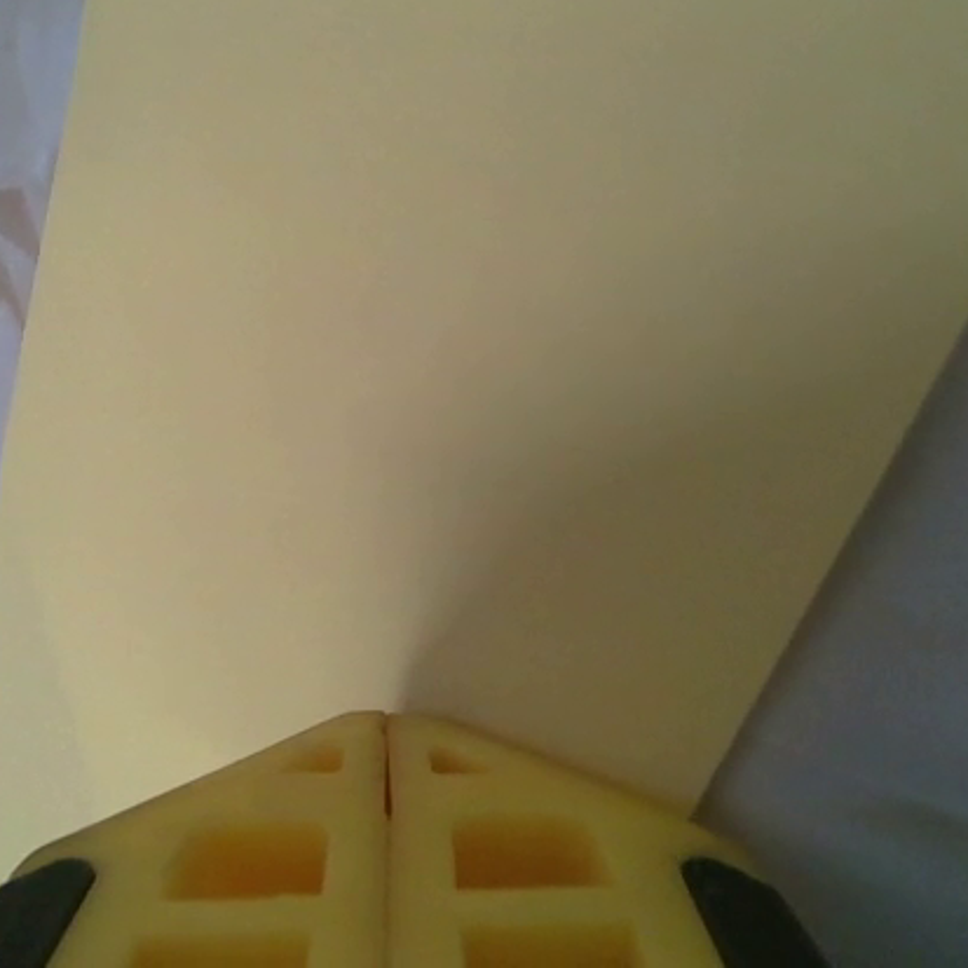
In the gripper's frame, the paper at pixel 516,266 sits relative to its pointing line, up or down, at 5 cm up.
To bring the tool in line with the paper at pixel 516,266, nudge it right.
